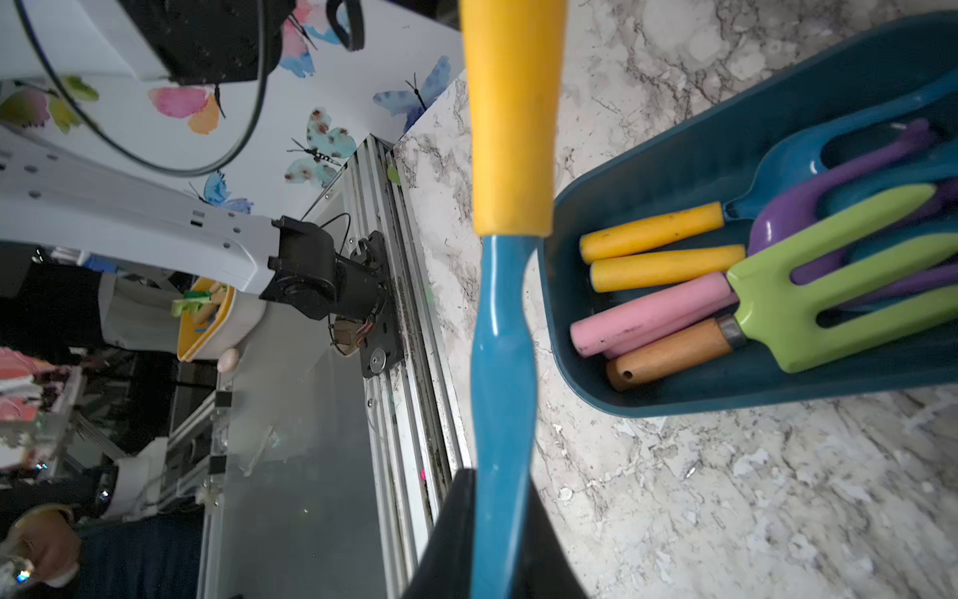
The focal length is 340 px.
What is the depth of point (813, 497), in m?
0.192
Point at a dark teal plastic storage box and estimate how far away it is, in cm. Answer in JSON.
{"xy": [693, 167], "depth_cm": 24.6}
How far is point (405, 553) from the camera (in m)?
0.346
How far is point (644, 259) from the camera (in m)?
0.250
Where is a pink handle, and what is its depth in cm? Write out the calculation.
Pixel: (643, 317)
Endpoints: (645, 296), (657, 330)
Size in pixels = sqrt((657 - 645)**2 + (330 - 296)**2) = 36 px
Actual size ~ 2.3 cm
Distance from the camera = focal length * actual size / size in pixels = 340 * 2.3 / 36 = 21.7 cm
